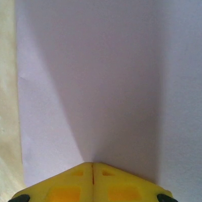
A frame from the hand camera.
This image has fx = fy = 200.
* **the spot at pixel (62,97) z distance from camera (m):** 0.092
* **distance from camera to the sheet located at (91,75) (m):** 0.080
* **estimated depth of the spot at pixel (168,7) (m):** 0.058
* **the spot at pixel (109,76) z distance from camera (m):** 0.075
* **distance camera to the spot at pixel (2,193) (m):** 0.163
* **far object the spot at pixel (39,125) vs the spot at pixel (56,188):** spot at pixel (39,125)
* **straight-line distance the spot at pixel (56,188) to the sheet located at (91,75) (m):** 0.044
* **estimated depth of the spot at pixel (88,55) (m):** 0.078
